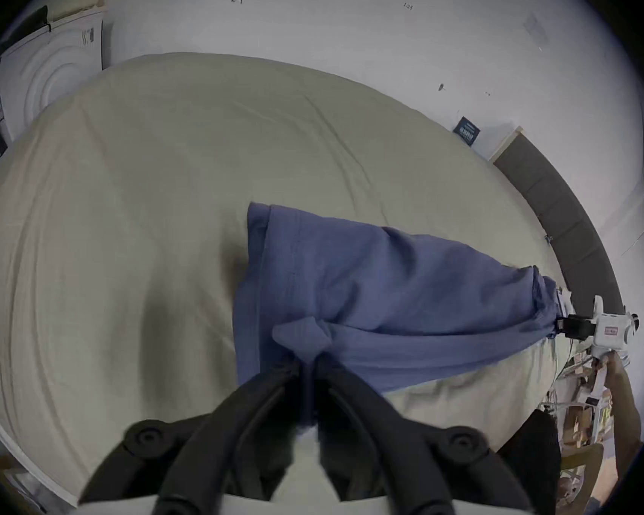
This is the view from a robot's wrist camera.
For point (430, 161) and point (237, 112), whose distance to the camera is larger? Point (430, 161).
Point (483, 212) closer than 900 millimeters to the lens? Yes.
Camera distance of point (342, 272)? 131 millimeters.
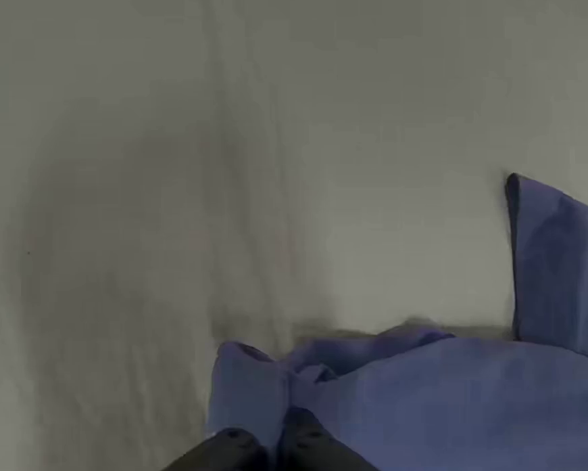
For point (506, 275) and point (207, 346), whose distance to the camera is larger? Point (506, 275).
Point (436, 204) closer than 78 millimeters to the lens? No.
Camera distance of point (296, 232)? 153 millimeters.
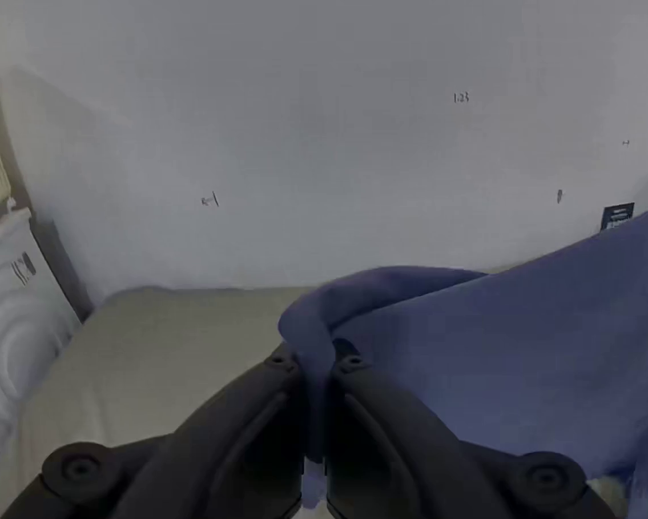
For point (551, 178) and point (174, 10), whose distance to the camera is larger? Point (551, 178).
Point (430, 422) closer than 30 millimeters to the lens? No.
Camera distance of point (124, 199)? 790 millimeters.
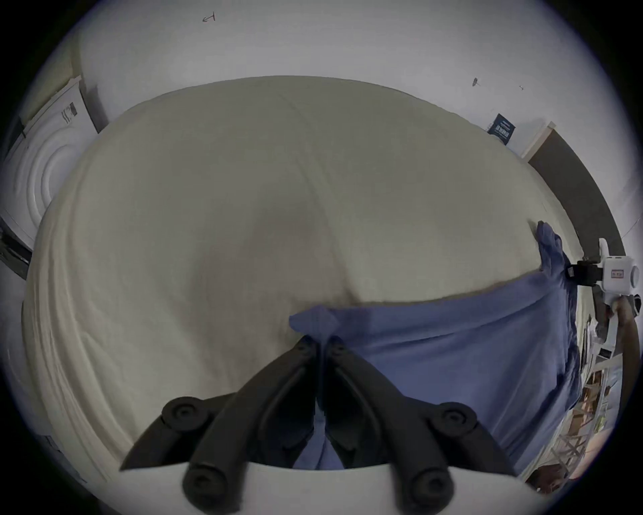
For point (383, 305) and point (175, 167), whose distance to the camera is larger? Point (175, 167).
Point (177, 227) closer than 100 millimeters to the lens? No.
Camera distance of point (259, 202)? 158 millimeters.
